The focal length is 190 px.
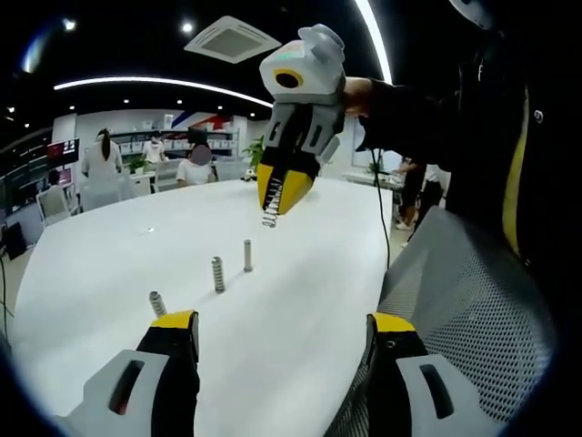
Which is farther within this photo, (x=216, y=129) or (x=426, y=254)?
(x=216, y=129)

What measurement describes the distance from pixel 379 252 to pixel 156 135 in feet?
19.47

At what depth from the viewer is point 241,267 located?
0.34 metres

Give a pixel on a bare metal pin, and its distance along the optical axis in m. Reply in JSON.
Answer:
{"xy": [246, 256], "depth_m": 0.326}

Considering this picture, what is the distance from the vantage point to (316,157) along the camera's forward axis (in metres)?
0.18

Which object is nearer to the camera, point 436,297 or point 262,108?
point 436,297

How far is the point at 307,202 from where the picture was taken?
0.86 metres

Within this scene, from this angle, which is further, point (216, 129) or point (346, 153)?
point (216, 129)

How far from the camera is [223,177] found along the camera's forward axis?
144.7 centimetres

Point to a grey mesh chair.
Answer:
(456, 301)

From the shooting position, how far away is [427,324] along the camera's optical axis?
0.14 metres

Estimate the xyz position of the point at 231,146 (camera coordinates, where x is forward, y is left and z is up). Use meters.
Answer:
(5.995, 1.921, 2.725)

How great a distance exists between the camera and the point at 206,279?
29.7 centimetres

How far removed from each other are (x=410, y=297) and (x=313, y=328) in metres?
0.14

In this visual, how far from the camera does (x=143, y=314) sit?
195mm

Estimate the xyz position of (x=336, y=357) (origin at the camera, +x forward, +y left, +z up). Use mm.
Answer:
(177, -55, -149)

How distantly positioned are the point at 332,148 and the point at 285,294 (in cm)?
21.6

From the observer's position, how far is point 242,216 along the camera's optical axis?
632 millimetres

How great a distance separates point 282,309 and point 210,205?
0.61 metres
